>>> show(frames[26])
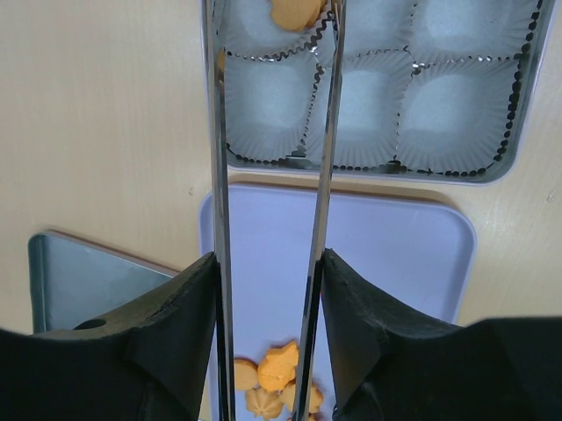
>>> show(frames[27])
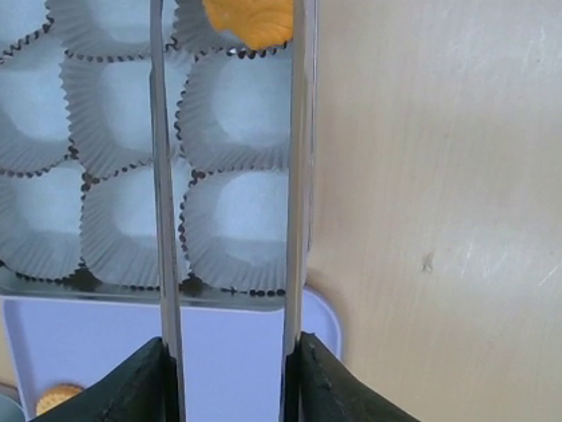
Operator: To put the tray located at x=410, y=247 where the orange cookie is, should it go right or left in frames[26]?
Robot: left
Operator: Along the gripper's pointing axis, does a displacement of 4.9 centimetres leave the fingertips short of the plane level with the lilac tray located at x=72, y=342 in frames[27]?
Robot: yes
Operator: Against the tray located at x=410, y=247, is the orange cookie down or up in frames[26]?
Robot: down
